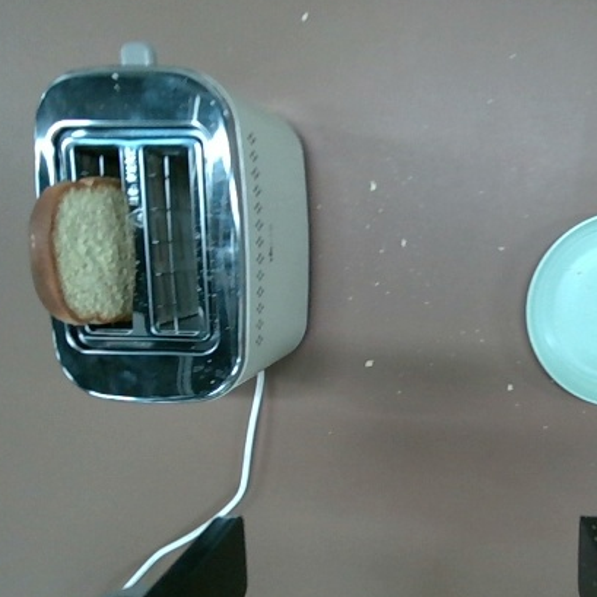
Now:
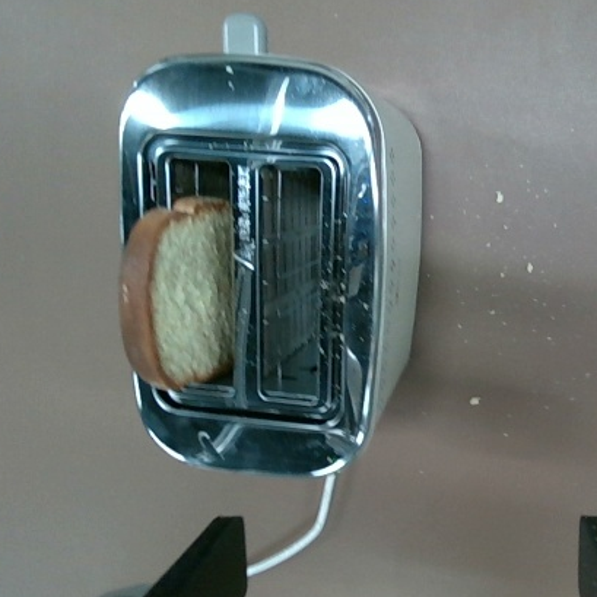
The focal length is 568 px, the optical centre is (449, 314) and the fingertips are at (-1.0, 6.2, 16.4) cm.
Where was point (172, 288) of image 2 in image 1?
[73, 240]
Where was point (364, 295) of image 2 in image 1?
[228, 241]
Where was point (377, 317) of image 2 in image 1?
[242, 259]
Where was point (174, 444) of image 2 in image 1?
[85, 379]
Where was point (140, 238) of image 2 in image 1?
[45, 199]
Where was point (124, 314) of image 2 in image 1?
[32, 257]
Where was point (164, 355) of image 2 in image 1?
[67, 292]
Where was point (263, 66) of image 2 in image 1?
[140, 72]
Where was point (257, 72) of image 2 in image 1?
[136, 76]
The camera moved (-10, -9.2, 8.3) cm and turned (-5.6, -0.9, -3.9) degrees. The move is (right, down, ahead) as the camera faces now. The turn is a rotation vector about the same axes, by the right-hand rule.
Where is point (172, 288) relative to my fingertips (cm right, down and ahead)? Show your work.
Same point in image 1: (73, 240)
Lens distortion: small
With the camera's turn undone = (73, 240) rotated by (5.6, 0.9, 3.9) degrees = (86, 158)
Disparity in y = 158 - 288 = -130 px
Pixels from centre = 158 - 314 = -156 px
Depth = (focal length * move down - pixels from centre * move ahead) / disparity = (568 * (-9.2) - (-156) * 8.3) / (-130) = (-5225.6 - (-1294.8)) / (-130) = -3930.8 / (-130) = 30.2 cm
Right of the camera = (x - centre x) * depth / focal length = (172 - 449) * 30.2 / 568 = -14.7 cm
Down from the camera = (y - centre y) * depth / focal length = (288 - 314) * 30.2 / 568 = -1.4 cm
Offset = (right, down, depth) - fingertips = (-14.7, -1.4, 30.2) - (-1.0, 6.2, 16.4) = (-13.7, -7.6, 13.8) cm
Is that point where the fingertips would close? no
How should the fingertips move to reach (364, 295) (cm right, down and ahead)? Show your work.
Same point in image 1: (228, 241)
Lens distortion: small
With the camera's turn undone = (228, 241) rotated by (5.6, 0.9, 3.9) degrees = (242, 169)
Disparity in y = 169 - 295 = -126 px
Pixels from centre = 169 - 314 = -145 px
Depth = (focal length * move down - pixels from centre * move ahead) / disparity = (568 * (-9.2) - (-145) * 8.3) / (-126) = (-5225.6 - (-1203.5)) / (-126) = -4022.1 / (-126) = 31.9 cm
Right of the camera = (x - centre x) * depth / focal length = (364 - 449) * 31.9 / 568 = -4.8 cm
Down from the camera = (y - centre y) * depth / focal length = (295 - 314) * 31.9 / 568 = -1.1 cm
Offset = (right, down, depth) - fingertips = (-4.8, -1.1, 31.9) - (-1.0, 6.2, 16.4) = (-3.8, -7.3, 15.5) cm
Is that point where the fingertips would close? no
